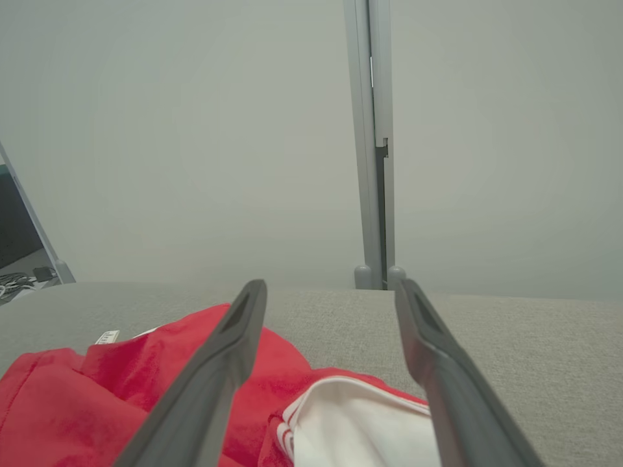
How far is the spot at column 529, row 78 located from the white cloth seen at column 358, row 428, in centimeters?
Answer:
Approx. 57.5 cm.
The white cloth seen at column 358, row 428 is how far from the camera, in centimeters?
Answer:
Approx. 13.5 cm.
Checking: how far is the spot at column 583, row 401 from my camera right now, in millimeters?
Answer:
Approx. 196 mm.
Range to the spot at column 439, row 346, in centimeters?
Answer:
Approx. 7.4 cm.
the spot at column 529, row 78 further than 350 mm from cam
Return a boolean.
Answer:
True
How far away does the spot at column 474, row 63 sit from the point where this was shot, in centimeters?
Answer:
Approx. 50.8 cm.
